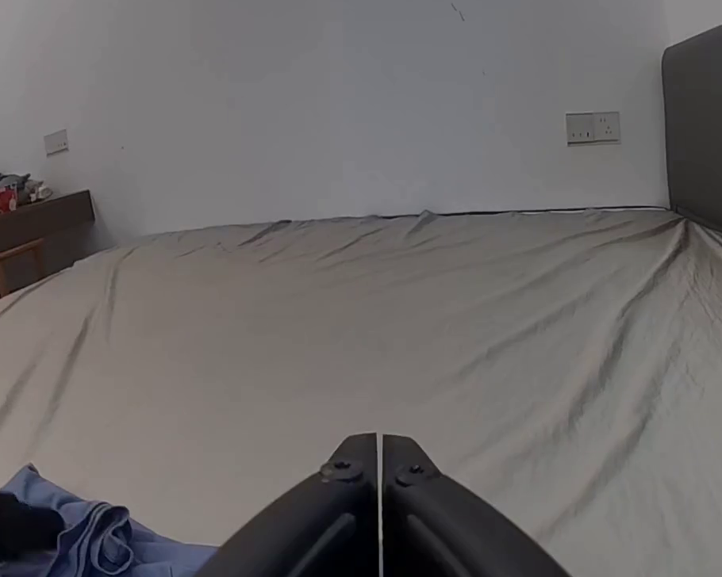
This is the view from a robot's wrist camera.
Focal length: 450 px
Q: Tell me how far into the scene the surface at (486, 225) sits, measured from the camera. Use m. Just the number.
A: 1.201
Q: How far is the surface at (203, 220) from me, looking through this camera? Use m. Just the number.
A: 1.648
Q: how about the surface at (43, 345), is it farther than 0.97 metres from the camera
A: no
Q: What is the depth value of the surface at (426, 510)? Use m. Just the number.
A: 0.077
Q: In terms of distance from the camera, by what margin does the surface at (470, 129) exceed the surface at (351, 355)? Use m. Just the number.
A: 0.700
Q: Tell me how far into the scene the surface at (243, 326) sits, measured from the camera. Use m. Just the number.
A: 0.743
